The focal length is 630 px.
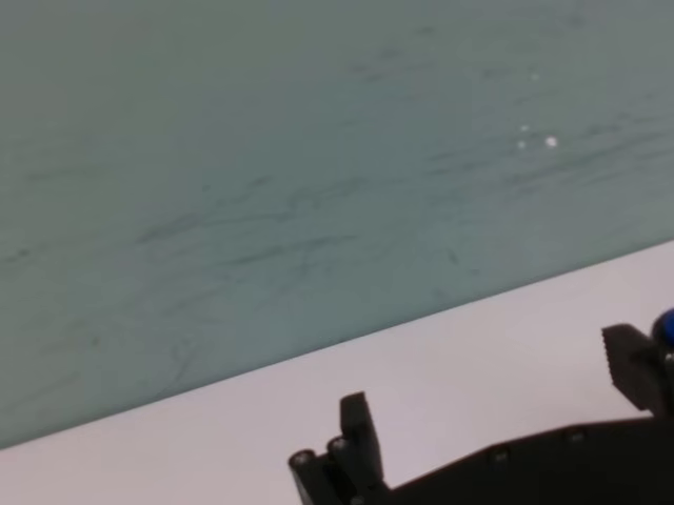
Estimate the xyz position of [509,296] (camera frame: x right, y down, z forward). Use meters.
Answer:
(0.149, 0.029, 0.574)

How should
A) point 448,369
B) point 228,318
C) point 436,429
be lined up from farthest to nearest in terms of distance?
point 228,318
point 448,369
point 436,429

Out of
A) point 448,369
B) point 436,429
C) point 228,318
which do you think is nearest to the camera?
point 436,429

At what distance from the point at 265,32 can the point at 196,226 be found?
0.542 feet

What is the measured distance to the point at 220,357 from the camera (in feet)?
1.857

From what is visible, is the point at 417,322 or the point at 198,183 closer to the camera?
the point at 198,183

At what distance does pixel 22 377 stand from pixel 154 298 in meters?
0.131

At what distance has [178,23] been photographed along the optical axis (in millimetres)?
480

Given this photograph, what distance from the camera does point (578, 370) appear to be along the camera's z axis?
0.438 metres

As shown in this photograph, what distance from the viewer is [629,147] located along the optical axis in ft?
1.850

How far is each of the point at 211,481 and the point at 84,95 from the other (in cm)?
30.1

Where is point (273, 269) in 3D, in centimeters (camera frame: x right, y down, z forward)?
(-6.2, 0.5, 55.0)

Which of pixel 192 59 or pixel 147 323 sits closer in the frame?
pixel 192 59

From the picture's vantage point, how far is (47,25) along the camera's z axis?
46.8 centimetres

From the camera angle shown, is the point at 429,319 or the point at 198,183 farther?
the point at 429,319

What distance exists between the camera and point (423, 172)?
544mm

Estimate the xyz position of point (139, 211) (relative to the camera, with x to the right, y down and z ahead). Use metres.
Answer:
(-0.167, -0.043, 0.519)

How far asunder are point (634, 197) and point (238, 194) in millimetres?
355

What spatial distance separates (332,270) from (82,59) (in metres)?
0.257

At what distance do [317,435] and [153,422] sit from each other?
16.6cm

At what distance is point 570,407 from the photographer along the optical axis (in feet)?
1.324

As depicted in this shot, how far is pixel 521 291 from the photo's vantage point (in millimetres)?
577

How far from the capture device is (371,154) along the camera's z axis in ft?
1.746
